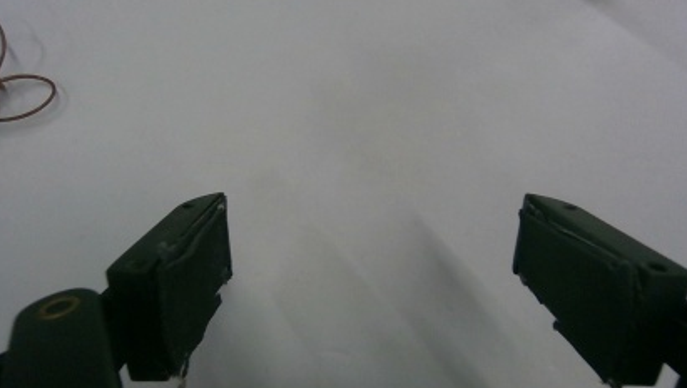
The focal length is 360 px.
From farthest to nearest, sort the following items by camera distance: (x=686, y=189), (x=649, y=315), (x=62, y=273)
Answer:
(x=686, y=189) > (x=62, y=273) > (x=649, y=315)

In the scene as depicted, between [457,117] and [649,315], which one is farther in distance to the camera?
[457,117]

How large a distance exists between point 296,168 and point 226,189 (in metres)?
0.03

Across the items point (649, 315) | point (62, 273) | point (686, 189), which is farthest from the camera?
point (686, 189)

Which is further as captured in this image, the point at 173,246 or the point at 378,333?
the point at 378,333

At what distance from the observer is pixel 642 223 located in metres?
0.14

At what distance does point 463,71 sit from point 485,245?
0.08m

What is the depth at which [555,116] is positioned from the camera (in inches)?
6.13

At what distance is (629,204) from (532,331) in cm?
6.8

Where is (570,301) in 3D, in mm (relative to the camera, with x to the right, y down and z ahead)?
(47, 22, 76)

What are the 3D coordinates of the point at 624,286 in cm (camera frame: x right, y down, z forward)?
(4.8, 1.6, 6.2)

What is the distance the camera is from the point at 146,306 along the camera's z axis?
0.06 metres

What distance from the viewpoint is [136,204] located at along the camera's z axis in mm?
126

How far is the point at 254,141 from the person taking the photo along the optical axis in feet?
0.46

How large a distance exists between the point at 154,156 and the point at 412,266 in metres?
0.10

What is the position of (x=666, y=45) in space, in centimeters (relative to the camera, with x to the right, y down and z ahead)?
(15.8, -7.2, 17.8)

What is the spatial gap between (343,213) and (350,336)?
1.64 inches

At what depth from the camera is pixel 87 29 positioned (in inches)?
6.07

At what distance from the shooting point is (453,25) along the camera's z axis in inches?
6.77

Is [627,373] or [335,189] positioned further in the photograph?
[335,189]

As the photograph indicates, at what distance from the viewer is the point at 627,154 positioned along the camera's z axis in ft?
0.50

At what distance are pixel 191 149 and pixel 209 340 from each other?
6.8 cm

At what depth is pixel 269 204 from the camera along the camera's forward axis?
13.0cm
